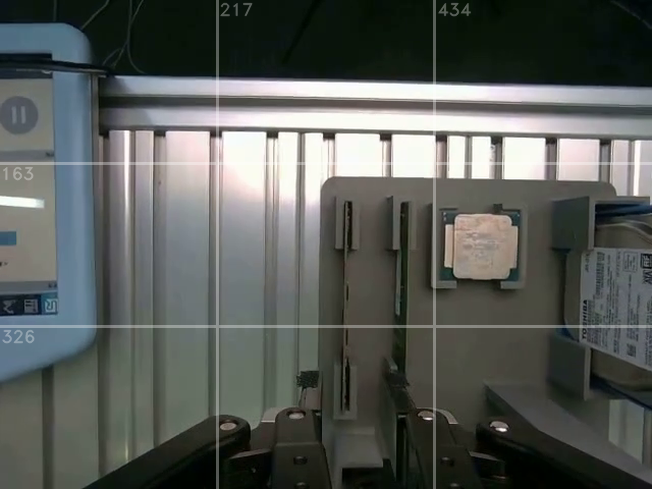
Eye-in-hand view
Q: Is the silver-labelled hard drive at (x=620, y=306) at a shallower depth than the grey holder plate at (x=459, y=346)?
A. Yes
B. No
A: A
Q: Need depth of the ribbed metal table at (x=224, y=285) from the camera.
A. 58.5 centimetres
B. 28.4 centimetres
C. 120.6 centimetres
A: B
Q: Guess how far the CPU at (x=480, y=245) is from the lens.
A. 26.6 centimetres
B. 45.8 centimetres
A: A
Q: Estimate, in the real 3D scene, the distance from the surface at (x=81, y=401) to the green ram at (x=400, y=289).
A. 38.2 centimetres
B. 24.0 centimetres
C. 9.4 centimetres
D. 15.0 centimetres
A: B
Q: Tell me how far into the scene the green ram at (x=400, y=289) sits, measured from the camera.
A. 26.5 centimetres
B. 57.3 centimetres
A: A
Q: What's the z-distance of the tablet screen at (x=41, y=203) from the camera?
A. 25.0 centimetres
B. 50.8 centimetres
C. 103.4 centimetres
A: A
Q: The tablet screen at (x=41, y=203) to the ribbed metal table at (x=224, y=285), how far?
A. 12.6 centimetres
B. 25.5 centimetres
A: A
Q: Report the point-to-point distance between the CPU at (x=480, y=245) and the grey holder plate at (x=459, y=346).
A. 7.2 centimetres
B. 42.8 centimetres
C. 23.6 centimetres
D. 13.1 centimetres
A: A
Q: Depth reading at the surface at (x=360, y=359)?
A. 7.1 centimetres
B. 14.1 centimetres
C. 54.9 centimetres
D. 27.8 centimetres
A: D
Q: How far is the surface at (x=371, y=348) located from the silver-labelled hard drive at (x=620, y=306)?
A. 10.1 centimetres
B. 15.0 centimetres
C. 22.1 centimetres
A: B
